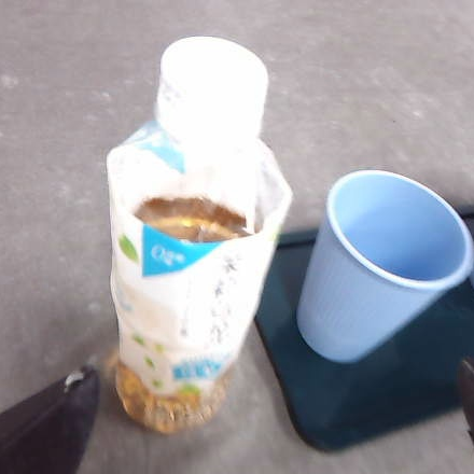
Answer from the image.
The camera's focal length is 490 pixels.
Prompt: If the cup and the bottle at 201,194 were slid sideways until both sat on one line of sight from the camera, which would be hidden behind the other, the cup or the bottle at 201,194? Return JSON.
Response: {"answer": "the cup"}

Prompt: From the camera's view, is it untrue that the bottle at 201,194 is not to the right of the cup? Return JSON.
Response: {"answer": "no"}

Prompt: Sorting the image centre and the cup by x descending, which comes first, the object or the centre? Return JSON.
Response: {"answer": "the object"}

